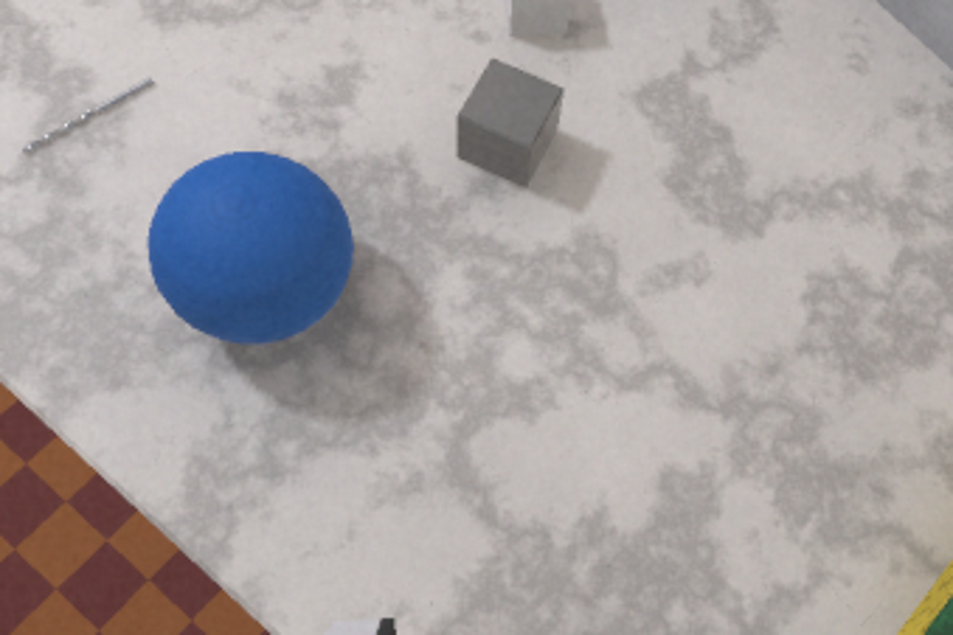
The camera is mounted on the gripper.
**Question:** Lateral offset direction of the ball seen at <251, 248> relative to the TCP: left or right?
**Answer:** left

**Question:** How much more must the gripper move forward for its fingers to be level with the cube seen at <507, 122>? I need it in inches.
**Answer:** 10.6 in

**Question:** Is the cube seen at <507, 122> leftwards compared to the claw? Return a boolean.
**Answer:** true

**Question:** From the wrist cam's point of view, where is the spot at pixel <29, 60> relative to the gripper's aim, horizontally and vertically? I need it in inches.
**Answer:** left by 9.3 in and up by 0.2 in

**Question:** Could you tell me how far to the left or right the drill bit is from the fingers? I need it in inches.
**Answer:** left by 8.1 in

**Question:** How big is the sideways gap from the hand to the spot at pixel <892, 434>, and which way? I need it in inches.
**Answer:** right by 4.3 in

